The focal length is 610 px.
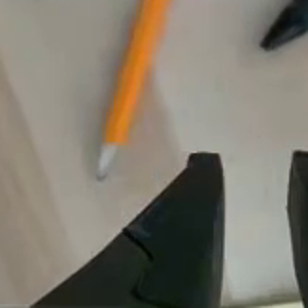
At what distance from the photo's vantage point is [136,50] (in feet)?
0.584

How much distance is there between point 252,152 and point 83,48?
5.9cm

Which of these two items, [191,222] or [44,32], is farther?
[44,32]

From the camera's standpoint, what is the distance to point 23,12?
18.8 cm

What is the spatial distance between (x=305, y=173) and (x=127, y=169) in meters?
0.099

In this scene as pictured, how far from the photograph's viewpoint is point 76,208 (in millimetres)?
196

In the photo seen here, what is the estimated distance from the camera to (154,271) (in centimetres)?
6.7

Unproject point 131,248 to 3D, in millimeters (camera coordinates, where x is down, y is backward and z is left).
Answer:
(11, -72, 2)

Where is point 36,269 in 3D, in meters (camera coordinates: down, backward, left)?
(0.036, -0.203, 0.036)

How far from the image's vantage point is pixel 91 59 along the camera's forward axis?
0.608ft

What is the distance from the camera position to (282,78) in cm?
17.3

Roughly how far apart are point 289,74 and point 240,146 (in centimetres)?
2.5

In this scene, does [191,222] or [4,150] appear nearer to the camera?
[191,222]

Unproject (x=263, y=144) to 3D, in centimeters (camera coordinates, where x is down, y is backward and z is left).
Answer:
(-0.3, -17.8, -3.2)

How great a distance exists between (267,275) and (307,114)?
4.9cm

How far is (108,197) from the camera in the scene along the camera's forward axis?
0.193 meters

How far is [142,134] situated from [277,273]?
5.7cm

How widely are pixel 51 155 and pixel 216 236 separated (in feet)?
0.385

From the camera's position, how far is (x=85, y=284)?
2.58 inches

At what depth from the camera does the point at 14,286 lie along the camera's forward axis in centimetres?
20.6
